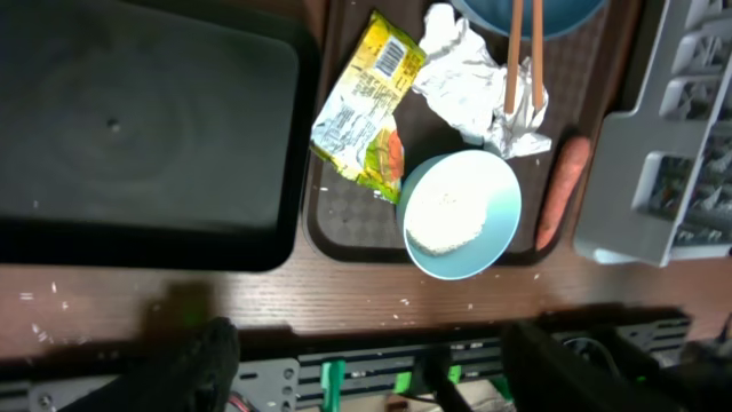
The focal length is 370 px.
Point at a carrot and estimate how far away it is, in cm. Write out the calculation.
Position in the image: (575, 150)
Endpoints: (535, 245), (582, 137)
Size in the image = √((582 - 535)² + (245 - 137)²) = 118 px
Physical size ≈ 12.6 cm
Distance = focal length · physical size / size in the image = 370 · 12.6 / 118 = 39.5 cm
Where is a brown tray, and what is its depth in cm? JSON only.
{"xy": [351, 230], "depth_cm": 34.6}
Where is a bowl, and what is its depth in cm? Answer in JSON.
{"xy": [463, 262], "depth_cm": 35.9}
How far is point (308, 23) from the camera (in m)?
0.286
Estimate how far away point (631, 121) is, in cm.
38.4
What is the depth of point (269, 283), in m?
0.336
